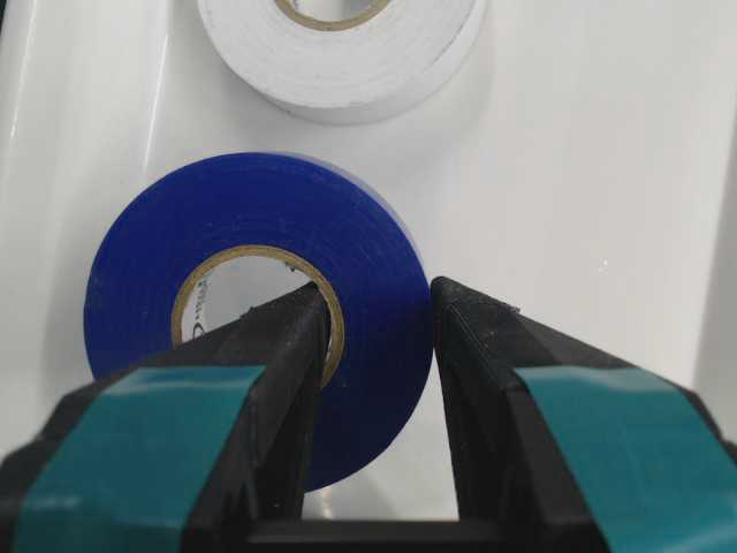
distance from camera to point (x=121, y=444)?
Approximately 6.5 cm.

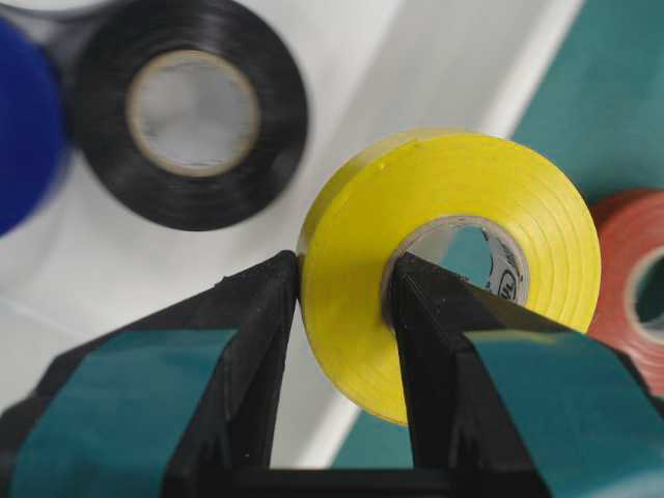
distance from camera to point (x=346, y=92)?
Approximately 21.9 cm.

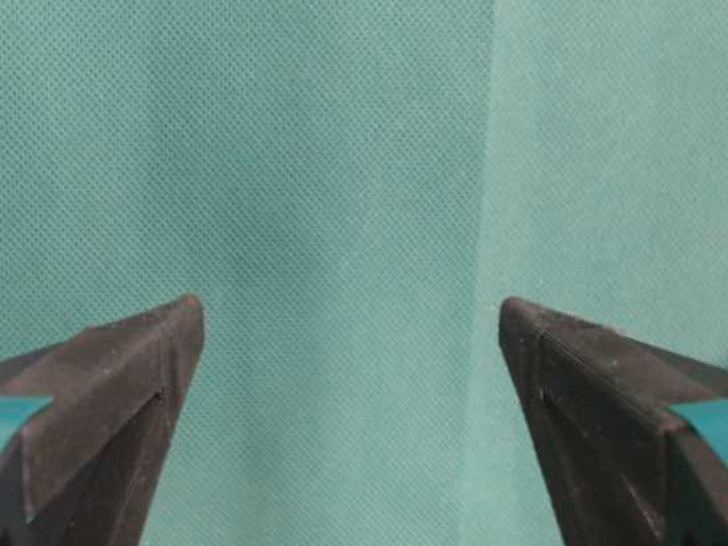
distance from camera to point (x=178, y=261)?
Approximately 20.1 cm.

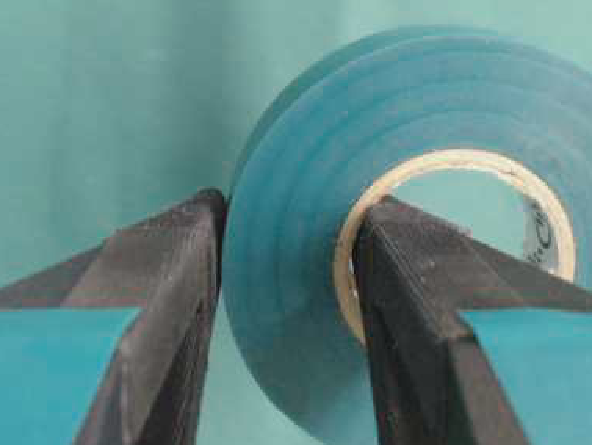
distance from camera to point (x=271, y=276)?
Approximately 14.7 cm.

